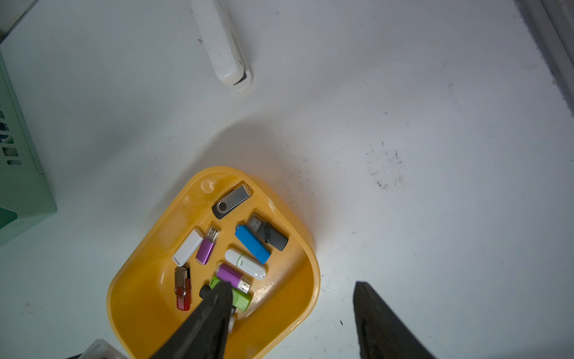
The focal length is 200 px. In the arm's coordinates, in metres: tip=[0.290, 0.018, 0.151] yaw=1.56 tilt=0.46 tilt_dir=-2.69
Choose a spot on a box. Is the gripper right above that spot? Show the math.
Box: at (279, 326)
Where the gripper would land: (307, 236)
Offset right in the image ~ -0.028 m
Offset up in the image ~ -0.092 m
Image right, in the arm's axes = (cos(yaw), sin(yaw)) = (cos(1.56), sin(1.56)) = (0.011, 1.000)
Image up, in the arm's axes = (-sin(yaw), cos(yaw)) = (-1.000, 0.011)
Move = offset right * image right + offset up * image up = -0.028 * (0.011, 1.000) + (-0.092) * (-1.000, 0.011) = (0.092, -0.029) m
New position = tip + move = (0.290, 0.018) + (0.092, -0.029) = (0.382, -0.011) m
Distance to move = sqrt(0.092**2 + (-0.029)**2) = 0.096 m
Lined up (within 0.02 m)? 0.096 >= 0.02, so no
